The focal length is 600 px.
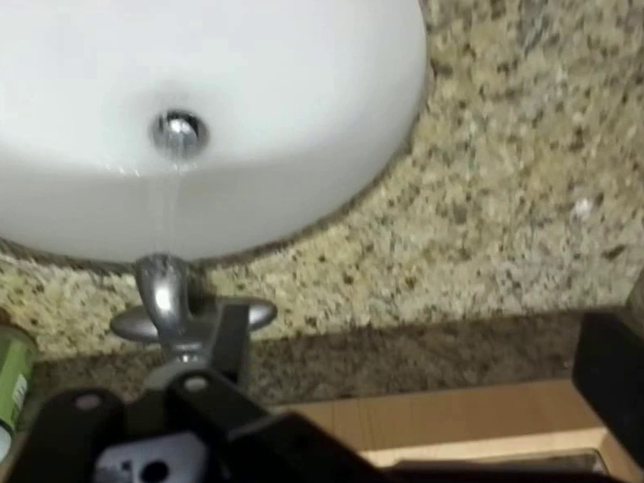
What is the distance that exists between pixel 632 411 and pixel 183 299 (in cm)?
38.0

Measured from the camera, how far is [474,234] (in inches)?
21.09

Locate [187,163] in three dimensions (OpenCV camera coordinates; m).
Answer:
(-0.103, -0.059, 0.459)

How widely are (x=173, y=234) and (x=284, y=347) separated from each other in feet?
0.557

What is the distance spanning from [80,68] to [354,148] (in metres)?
0.199

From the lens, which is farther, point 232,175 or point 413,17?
point 232,175

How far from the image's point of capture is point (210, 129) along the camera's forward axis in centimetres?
44.1

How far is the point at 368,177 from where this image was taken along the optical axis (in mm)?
482

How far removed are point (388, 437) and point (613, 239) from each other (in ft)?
0.897

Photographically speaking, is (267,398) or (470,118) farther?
(267,398)

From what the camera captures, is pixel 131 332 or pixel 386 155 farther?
pixel 131 332

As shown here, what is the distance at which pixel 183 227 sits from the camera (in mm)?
504

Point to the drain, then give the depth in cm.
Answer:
(179, 133), 44.1 cm

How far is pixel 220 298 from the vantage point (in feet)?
1.846

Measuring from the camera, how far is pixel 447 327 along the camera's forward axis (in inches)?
23.96

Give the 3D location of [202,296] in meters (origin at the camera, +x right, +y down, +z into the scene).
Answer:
(-0.110, 0.051, 0.554)

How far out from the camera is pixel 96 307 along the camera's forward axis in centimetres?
56.0

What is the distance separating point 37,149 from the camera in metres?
0.445
